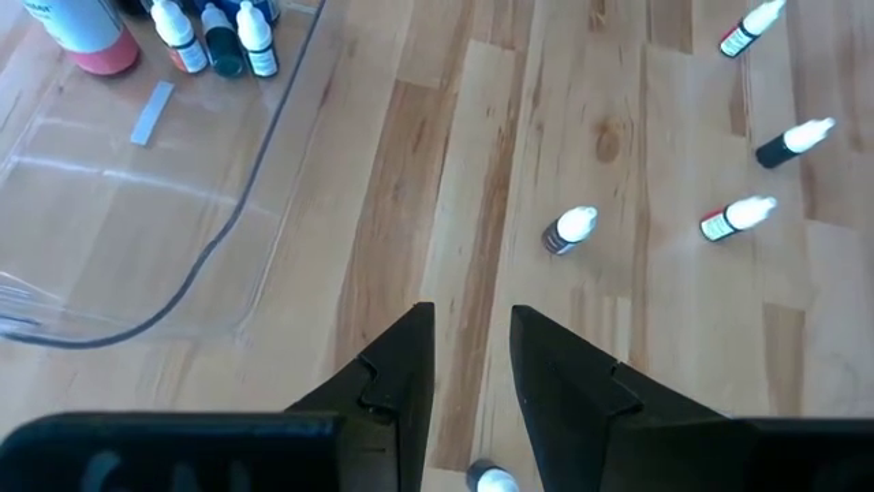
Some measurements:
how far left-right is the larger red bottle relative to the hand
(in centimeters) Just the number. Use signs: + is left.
19.9
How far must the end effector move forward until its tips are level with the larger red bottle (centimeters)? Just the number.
16.2
